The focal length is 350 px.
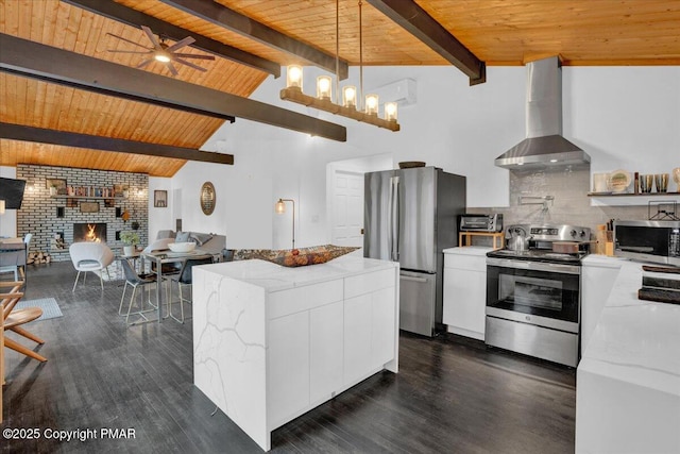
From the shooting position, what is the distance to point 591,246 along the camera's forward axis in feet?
11.3

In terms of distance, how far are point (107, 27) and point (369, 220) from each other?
4645 millimetres

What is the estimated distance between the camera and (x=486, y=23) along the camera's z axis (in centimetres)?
296

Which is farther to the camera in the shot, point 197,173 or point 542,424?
point 197,173

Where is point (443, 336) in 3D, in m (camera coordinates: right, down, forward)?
(1.15, 1.22, 3.86)

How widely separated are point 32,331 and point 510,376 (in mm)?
5017

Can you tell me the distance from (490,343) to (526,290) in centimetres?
65

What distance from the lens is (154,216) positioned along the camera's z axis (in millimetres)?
11508

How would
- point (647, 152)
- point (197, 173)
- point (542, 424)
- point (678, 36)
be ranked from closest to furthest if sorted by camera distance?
1. point (542, 424)
2. point (678, 36)
3. point (647, 152)
4. point (197, 173)

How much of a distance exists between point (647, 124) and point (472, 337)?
8.55 feet

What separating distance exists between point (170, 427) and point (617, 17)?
13.6 ft

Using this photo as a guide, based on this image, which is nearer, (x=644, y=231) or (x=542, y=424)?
(x=542, y=424)

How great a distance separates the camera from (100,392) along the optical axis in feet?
8.57

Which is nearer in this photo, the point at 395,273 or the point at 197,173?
the point at 395,273

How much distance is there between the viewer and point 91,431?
7.10 ft

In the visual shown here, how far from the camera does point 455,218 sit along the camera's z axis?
162 inches

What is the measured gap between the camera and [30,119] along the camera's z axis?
6.79m

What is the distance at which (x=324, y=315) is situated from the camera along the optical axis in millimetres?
2293

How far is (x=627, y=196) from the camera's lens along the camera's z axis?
316 cm

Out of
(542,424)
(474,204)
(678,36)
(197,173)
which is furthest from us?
(197,173)

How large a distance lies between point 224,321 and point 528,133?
3411 mm

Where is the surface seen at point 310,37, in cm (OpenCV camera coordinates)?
(-38, -247, 451)

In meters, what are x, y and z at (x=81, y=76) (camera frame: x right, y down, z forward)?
(-2.93, -1.71, 3.92)
